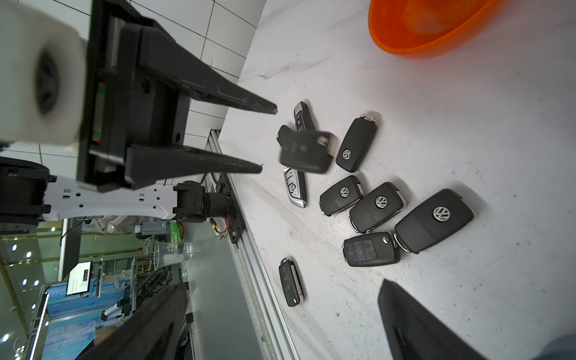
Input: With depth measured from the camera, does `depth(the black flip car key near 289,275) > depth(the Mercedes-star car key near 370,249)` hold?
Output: yes
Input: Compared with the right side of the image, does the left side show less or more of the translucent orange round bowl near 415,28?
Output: less
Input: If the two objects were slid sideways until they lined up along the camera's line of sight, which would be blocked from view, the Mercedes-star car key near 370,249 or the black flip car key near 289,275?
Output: the black flip car key
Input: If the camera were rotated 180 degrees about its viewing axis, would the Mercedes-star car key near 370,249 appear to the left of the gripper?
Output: yes
